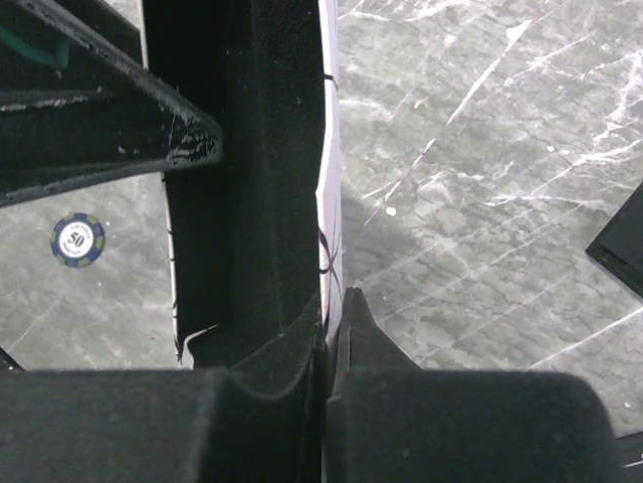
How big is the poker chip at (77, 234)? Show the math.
Physical size ≈ 4.0 cm
Edges: (77, 212), (77, 267)
Size in pixels = 267 - 212 = 55 px
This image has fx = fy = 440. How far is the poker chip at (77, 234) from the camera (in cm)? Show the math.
Depth = focal length · physical size / size in pixels = 440 · 4.0 / 55 = 32.0 cm
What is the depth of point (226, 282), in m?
0.166
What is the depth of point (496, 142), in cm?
31.2
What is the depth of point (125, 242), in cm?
31.9
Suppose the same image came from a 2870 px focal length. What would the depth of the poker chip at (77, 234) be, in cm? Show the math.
Depth = focal length · physical size / size in pixels = 2870 · 4.0 / 55 = 208.7 cm
